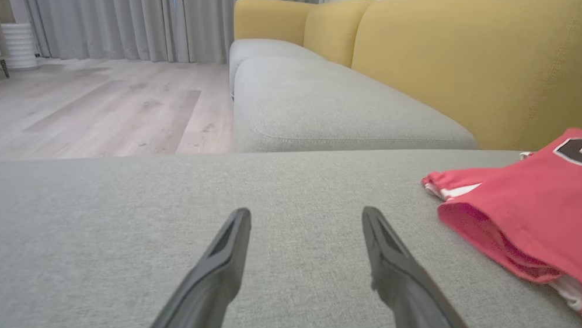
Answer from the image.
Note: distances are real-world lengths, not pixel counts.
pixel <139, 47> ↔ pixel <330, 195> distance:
367.4 centimeters
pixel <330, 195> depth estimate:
27.4 centimeters
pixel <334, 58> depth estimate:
179.6 centimeters
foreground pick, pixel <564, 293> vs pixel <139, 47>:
pixel <564, 293>
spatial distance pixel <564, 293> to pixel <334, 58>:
178.3 centimeters
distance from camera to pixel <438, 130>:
63.2 centimeters
